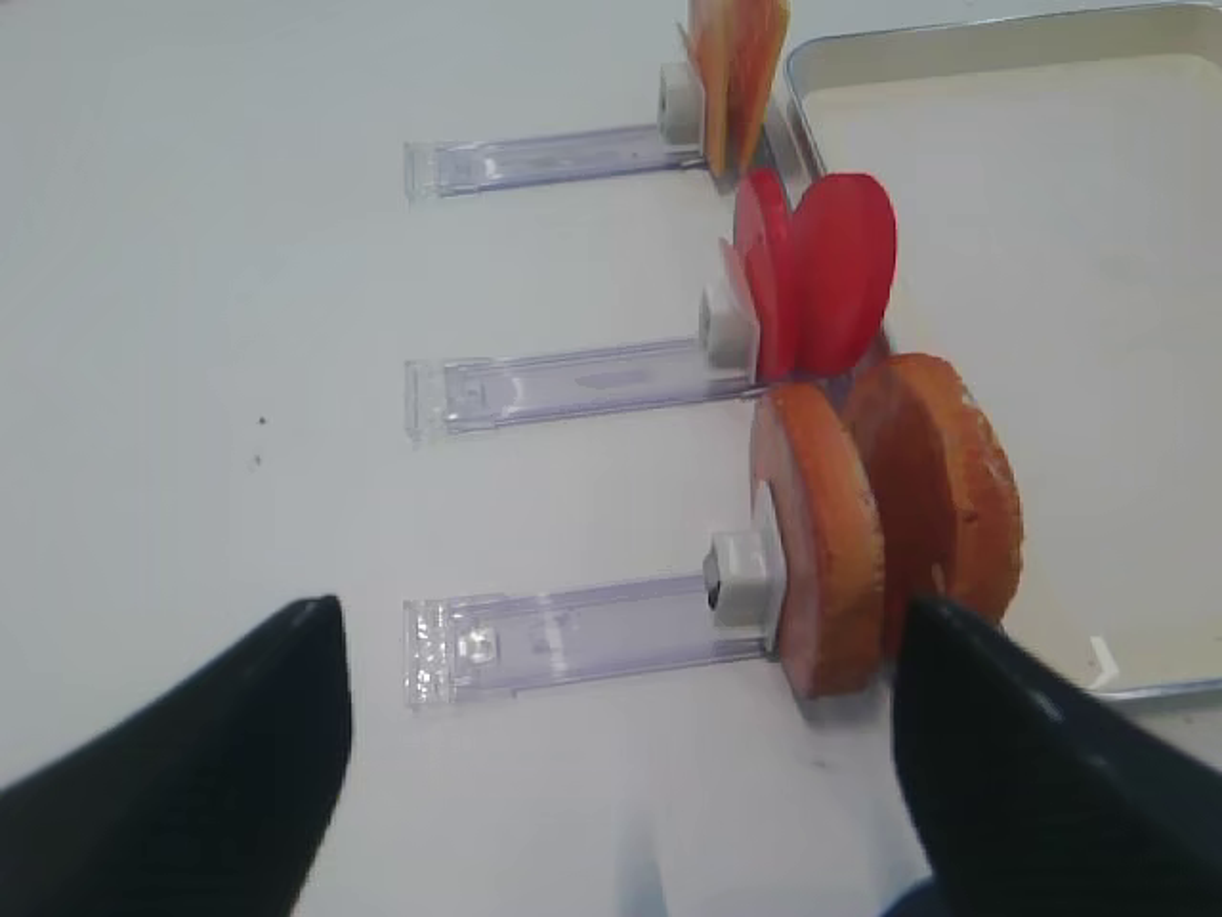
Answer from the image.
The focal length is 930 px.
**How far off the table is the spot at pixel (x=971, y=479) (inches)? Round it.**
Its height is 4 in.

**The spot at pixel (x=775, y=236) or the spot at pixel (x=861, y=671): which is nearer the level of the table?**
It's the spot at pixel (x=861, y=671).

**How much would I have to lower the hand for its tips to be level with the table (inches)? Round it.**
I'd estimate 8 in.

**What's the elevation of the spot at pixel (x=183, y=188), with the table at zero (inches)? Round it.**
Its height is 0 in.

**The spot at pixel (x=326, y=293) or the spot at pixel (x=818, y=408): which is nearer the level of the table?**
It's the spot at pixel (x=326, y=293).

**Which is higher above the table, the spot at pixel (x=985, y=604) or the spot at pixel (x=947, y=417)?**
It's the spot at pixel (x=947, y=417).

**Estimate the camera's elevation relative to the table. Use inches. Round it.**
It's 12 in up.

